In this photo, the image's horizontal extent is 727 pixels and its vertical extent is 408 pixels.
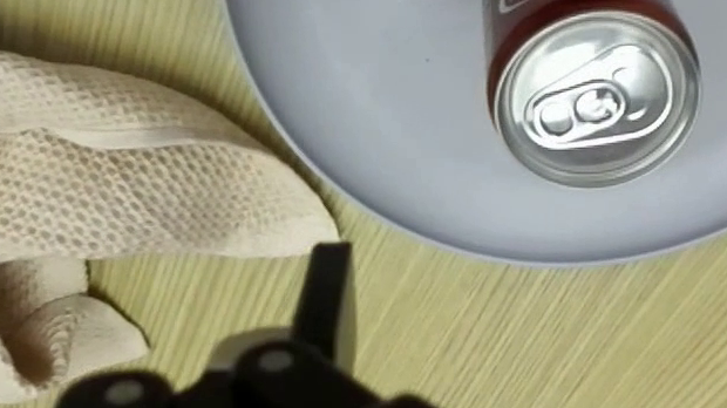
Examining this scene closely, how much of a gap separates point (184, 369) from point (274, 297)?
0.072 meters

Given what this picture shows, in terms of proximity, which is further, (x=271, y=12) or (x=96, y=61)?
(x=96, y=61)

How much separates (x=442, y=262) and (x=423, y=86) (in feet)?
0.314

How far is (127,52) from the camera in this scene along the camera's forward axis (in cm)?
34.6

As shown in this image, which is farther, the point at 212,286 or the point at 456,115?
the point at 212,286

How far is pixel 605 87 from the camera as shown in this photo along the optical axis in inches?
8.61

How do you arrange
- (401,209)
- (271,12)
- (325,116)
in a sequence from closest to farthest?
(271,12)
(325,116)
(401,209)

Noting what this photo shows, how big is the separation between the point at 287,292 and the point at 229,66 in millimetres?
121

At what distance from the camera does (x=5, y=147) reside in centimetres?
36.0

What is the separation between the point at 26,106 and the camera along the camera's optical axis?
0.326 m

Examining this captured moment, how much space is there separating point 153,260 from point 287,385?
313 millimetres

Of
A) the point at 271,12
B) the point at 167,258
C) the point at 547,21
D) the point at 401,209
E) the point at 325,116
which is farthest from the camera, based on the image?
the point at 167,258

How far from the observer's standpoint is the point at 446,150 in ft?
1.165

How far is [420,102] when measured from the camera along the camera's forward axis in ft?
1.127

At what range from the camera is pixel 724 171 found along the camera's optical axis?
0.348 m

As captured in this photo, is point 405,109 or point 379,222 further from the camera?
point 379,222

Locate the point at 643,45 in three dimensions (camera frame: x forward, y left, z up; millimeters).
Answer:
(212, -71, 41)

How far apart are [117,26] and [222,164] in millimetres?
68

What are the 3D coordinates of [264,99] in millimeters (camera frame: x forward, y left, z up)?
(332, 38, 41)

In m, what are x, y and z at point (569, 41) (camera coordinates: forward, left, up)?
(0.214, -0.052, 0.041)

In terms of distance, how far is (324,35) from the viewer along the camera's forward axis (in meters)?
0.328

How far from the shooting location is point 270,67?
331 mm
